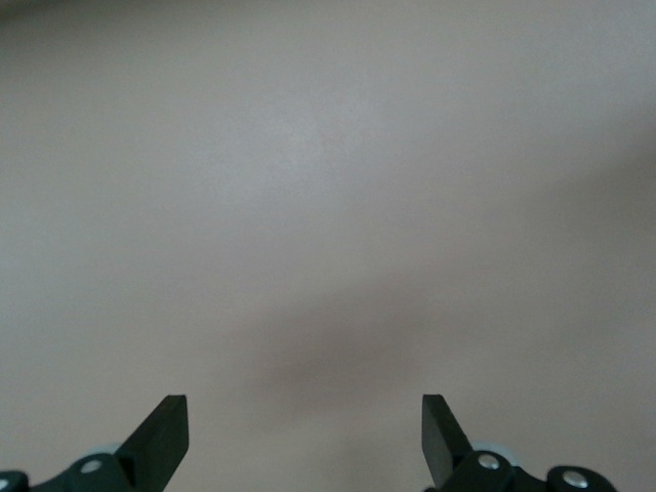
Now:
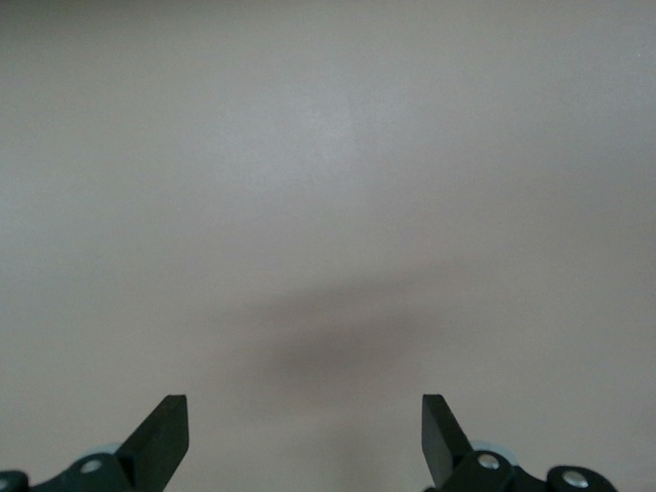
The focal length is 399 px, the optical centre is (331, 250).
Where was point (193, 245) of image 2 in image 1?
[172, 264]
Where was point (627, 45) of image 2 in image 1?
[577, 20]
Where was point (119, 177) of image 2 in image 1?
[91, 205]
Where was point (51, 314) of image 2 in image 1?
[38, 348]
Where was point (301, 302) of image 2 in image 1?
[287, 309]
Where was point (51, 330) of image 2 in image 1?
[40, 365]
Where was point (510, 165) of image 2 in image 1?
[478, 150]
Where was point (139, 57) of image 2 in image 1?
[99, 84]
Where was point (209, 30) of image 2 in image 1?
[165, 49]
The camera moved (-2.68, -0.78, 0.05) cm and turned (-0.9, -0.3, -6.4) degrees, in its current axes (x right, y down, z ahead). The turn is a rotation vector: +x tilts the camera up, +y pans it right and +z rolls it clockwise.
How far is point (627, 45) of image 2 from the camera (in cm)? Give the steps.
In image 1: (577, 20)
Lens distortion: small
With the camera's turn undone = (577, 20) rotated by (0.9, 0.3, 6.4) degrees = (607, 40)
Shift in x = 607 − 627 = -20 px
Pixels from centre = 607 − 331 = 276 px
Depth = (focal length × move right − pixels from centre × move ahead) ÷ shift = (399 × (-2.68) − 276 × 0.05) ÷ (-20) = (-1069.32 − 13.8) ÷ (-20) = -1083.12 ÷ (-20) = 54.2 cm
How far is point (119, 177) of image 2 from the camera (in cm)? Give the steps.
In image 1: (91, 205)
Lens distortion: small
With the camera's turn undone = (91, 205) rotated by (0.9, 0.3, 6.4) degrees = (100, 172)
Shift in x = 100 − 119 = -19 px
Pixels from centre = 100 − 331 = -231 px
Depth = (focal length × move right − pixels from centre × move ahead) ÷ shift = (399 × (-2.68) − (-231) × 0.05) ÷ (-19) = (-1069.32 − (-11.55)) ÷ (-19) = -1057.77 ÷ (-19) = 55.7 cm
